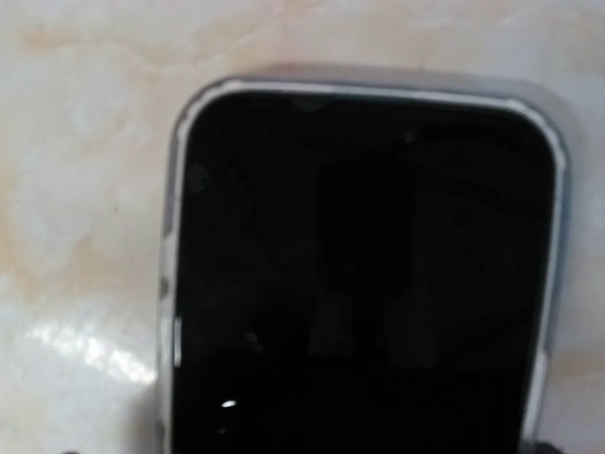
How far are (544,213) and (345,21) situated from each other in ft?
0.183

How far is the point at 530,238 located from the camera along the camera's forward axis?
0.088m

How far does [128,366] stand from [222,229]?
40 mm

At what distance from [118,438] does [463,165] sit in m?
0.097

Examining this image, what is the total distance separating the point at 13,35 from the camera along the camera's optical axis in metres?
0.106

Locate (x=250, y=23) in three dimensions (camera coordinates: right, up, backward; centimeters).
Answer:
(-1.0, 4.3, -9.8)

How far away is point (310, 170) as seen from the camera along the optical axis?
9.2 cm

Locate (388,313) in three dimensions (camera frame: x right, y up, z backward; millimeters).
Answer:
(17, -17, -92)

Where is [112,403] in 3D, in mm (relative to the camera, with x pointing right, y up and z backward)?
(-43, -41, -104)

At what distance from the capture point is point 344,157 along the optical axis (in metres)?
0.091

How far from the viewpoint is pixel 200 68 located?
99 millimetres

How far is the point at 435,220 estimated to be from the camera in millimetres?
90

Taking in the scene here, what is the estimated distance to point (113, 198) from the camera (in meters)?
0.103

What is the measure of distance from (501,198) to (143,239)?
2.93 inches

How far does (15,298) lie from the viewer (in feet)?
0.350

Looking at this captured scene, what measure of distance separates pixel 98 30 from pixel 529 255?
0.105 metres

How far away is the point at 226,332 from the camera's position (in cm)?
9.6

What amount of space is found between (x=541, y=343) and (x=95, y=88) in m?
0.110
